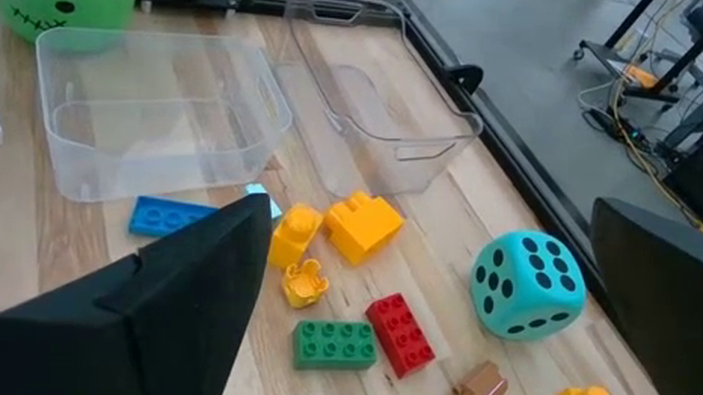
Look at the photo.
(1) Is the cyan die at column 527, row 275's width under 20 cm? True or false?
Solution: True.
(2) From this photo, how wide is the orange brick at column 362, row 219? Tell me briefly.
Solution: That'd be about 7 cm.
